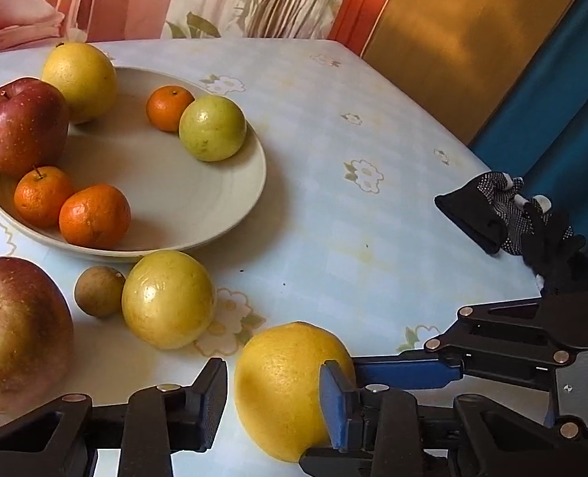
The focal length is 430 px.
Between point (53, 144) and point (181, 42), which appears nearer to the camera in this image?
point (53, 144)

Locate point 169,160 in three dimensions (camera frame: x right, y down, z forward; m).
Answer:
(-0.087, -0.056, 0.294)

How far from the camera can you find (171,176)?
0.285 m

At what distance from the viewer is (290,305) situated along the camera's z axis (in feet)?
0.843

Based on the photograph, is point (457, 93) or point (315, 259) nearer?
point (315, 259)

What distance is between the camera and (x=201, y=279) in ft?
0.636

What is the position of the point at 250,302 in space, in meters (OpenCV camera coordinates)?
(-0.025, 0.037, 0.247)

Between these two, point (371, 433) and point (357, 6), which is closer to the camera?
point (371, 433)

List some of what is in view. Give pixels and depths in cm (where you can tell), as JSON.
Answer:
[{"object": "red apple", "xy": [22, 124], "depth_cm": 19.4}, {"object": "big apple", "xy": [2, 333], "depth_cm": 12.5}, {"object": "yellow citrus", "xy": [81, 81], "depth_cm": 25.1}, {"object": "black glove", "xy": [510, 218], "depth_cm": 40.9}, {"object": "beige plate", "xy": [216, 218]}, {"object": "yellow fruit", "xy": [169, 298], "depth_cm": 18.3}]

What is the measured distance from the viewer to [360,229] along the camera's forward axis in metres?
0.328

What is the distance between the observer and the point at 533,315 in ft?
0.618

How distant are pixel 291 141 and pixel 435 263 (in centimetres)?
16.1

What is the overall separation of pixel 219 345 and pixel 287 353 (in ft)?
0.204

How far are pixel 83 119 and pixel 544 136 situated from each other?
2.489 ft

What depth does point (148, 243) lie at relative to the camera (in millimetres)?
240

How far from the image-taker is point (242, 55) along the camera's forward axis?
0.466m

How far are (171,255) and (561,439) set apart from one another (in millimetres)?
172

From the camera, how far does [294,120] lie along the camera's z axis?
1.318ft
